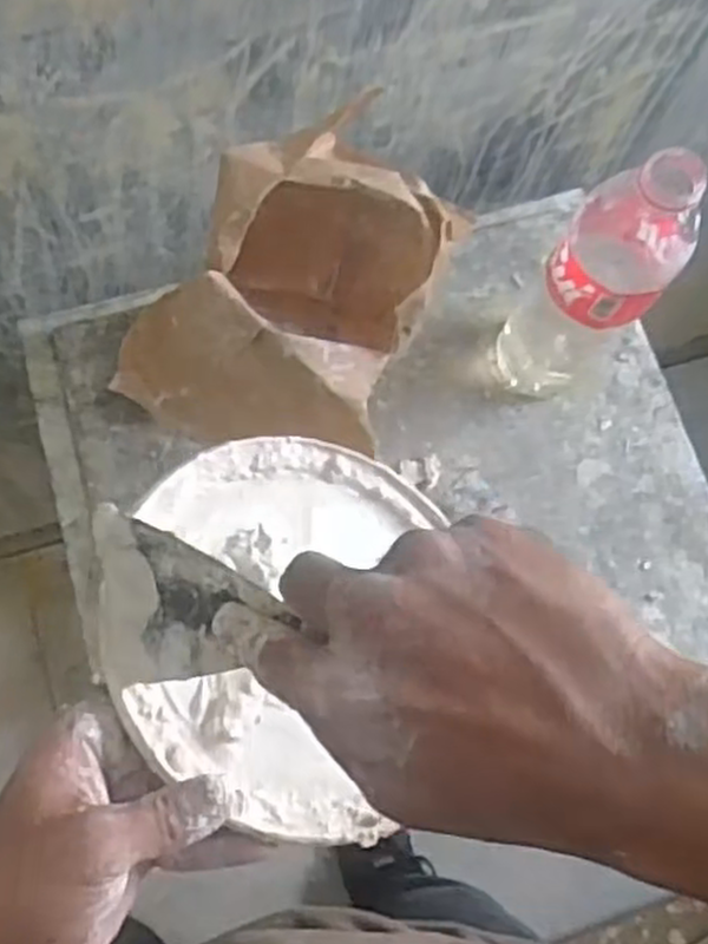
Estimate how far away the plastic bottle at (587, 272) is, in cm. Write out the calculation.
Opposite edges: (695, 152), (515, 393)
Physical size ≈ 18.1 cm
Apparent size = √((695 − 515)² + (393 − 152)²) = 301 px
Focal length ≈ 910 px
Distance from the camera = focal length × physical size ÷ apparent size = 910 × 18.1 ÷ 301 = 54.7 cm
